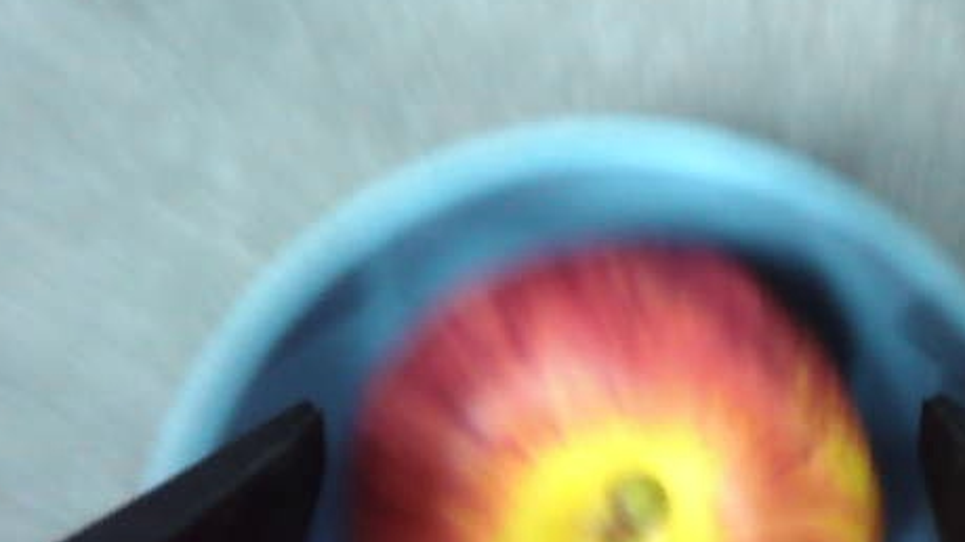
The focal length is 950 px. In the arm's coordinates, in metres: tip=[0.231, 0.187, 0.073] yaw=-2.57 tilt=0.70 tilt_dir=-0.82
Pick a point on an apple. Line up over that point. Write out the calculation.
Apple: pixel (617, 513)
Going straight down, the gripper lands at: (629, 430)
Error right in the image ≈ -0.001 m
Error up in the image ≈ -0.010 m
Image right, in the arm's axes = (cos(yaw), sin(yaw)) = (cos(-2.57), sin(-2.57)) = (-0.841, -0.541)
Image up, in the arm's axes = (-sin(yaw), cos(yaw)) = (0.541, -0.841)
Move = error right · image right + error up · image up = -0.001 · (-0.841, -0.541) + (-0.010) · (0.541, -0.841) = (-0.005, 0.009) m
New position = tip + move = (0.231, 0.187) + (-0.005, 0.009) = (0.226, 0.196) m
Length of the move = √((-0.005)² + 0.009²) = 0.010 m
Lined up before the move (within 0.02 m)? 0.010 < 0.02, so yes
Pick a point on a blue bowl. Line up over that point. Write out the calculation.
Blue bowl: pixel (564, 194)
Going straight down, the gripper lands at: (629, 430)
Error right in the image ≈ -0.010 m
Error up in the image ≈ 0.034 m
Image right, in the arm's axes = (cos(yaw), sin(yaw)) = (cos(-2.57), sin(-2.57)) = (-0.841, -0.541)
Image up, in the arm's axes = (-sin(yaw), cos(yaw)) = (0.541, -0.841)
Move = error right · image right + error up · image up = -0.010 · (-0.841, -0.541) + 0.034 · (0.541, -0.841) = (0.027, -0.023) m
New position = tip + move = (0.231, 0.187) + (0.027, -0.023) = (0.258, 0.164) m
Length of the move = √(0.027² + (-0.023)²) = 0.035 m
Lined up before the move (within 0.02 m)? 0.035 ≥ 0.02, so no
